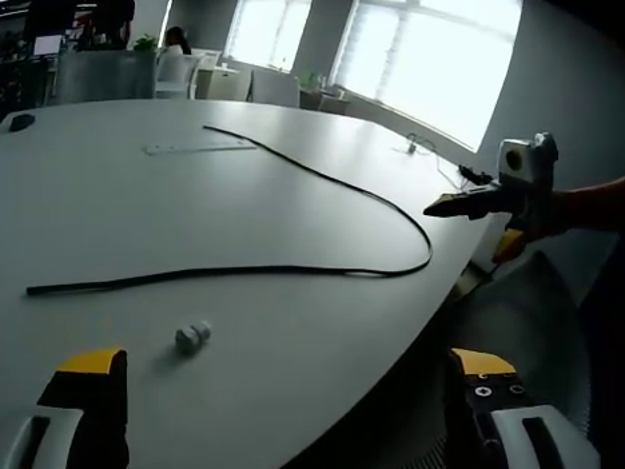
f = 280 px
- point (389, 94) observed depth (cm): 257
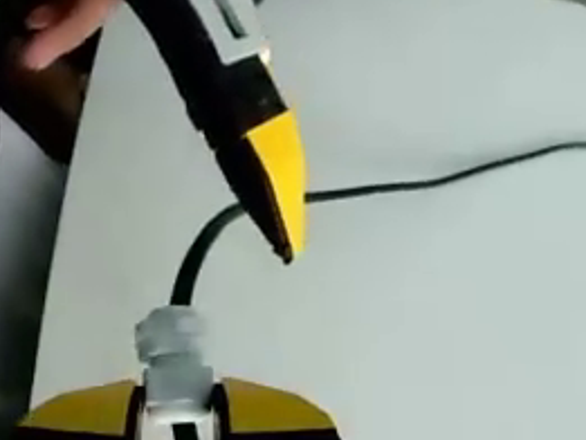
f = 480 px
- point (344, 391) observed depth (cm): 27
